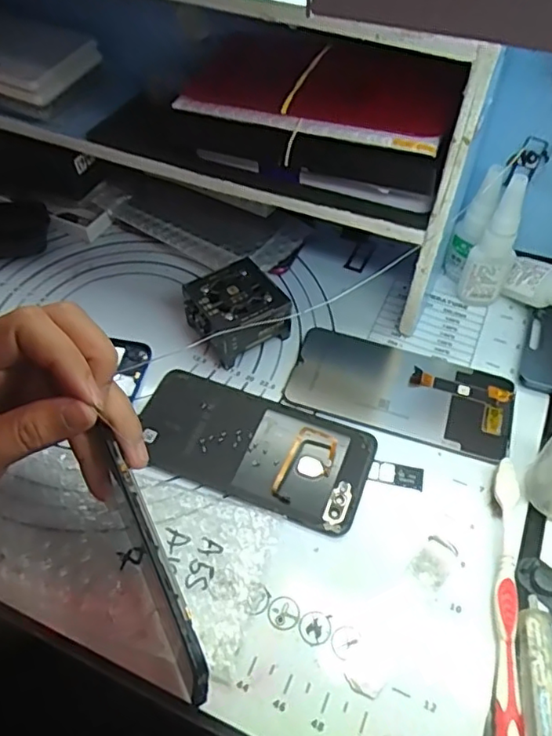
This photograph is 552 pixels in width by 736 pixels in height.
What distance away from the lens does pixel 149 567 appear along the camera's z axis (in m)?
0.321

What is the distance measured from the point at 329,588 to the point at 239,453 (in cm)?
9.7

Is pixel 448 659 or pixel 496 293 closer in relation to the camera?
pixel 448 659

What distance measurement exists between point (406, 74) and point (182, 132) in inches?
6.90

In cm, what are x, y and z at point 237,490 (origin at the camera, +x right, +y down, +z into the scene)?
(-2.4, 7.4, 35.4)

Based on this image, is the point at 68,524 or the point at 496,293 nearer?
the point at 68,524

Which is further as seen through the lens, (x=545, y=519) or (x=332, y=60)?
(x=332, y=60)

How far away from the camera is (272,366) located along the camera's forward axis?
16.21 inches

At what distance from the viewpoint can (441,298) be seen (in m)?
0.453

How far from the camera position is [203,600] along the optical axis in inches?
12.21

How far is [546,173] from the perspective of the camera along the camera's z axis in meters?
0.397

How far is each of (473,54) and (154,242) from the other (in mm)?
280

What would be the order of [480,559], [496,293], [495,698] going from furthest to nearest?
1. [496,293]
2. [480,559]
3. [495,698]

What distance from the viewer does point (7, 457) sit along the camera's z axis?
0.859 feet

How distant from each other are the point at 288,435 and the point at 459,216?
0.684 feet

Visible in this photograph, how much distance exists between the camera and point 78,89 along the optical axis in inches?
17.03

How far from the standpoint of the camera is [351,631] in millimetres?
309

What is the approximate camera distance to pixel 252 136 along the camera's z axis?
361 mm

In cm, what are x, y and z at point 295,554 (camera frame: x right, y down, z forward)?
(1.1, 10.5, 33.0)

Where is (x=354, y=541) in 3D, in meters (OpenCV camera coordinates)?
(0.045, 0.100, 0.337)

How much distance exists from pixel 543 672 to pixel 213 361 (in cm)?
26.5

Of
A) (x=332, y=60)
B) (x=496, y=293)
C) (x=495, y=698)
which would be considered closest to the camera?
(x=495, y=698)

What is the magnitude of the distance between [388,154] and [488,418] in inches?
7.07
